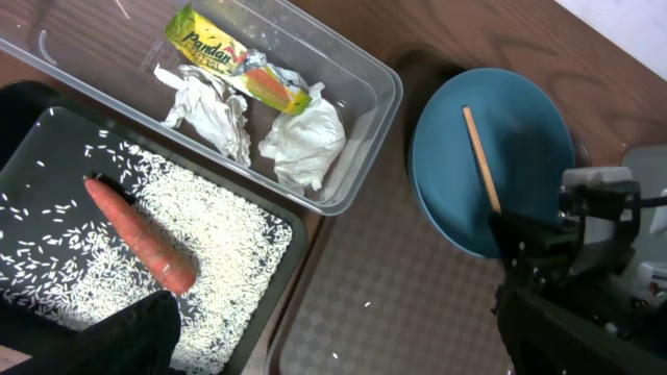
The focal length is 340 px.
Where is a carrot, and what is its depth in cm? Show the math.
Pixel: (161, 258)
Endpoints: (84, 183), (189, 288)
Span in the image = sqrt((189 - 84)**2 + (288 - 183)**2) = 148 px
Physical span ~ 12.8 cm
Distance from the camera = focal length * physical span / span in the image = 340 * 12.8 / 148 = 29.4 cm
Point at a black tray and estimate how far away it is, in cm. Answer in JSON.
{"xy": [31, 100], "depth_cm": 27.7}
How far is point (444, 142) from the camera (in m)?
0.391
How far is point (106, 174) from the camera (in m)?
0.304
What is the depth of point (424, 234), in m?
0.383
